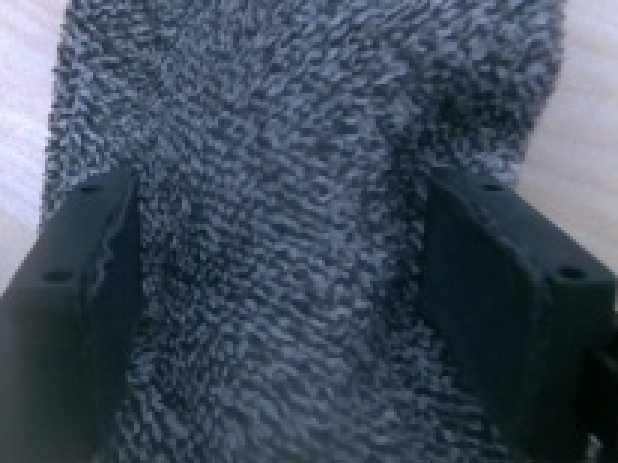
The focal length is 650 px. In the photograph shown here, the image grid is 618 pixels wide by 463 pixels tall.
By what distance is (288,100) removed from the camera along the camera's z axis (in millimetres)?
88

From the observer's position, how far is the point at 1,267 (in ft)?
0.424

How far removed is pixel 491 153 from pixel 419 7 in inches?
0.92

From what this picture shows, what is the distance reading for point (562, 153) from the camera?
5.76 inches

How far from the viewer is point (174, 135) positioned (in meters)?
0.092

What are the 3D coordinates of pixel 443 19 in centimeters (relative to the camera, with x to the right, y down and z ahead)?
(1.8, -2.9, 8.9)

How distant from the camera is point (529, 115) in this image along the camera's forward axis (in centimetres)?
9.4

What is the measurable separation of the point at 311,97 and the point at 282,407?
0.132 feet

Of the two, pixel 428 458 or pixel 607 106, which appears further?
pixel 607 106

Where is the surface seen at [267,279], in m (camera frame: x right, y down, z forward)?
(-0.006, 0.006, 0.084)

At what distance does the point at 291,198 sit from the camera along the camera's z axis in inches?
3.39

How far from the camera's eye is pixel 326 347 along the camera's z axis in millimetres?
83

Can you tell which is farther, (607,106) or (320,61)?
(607,106)

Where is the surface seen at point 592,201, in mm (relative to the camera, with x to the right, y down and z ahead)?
(58, -7, 143)

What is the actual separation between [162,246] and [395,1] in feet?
0.152

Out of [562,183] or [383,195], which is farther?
[562,183]

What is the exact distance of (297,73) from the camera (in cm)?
8.8

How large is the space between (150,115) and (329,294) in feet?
0.124

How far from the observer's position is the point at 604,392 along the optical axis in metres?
0.073
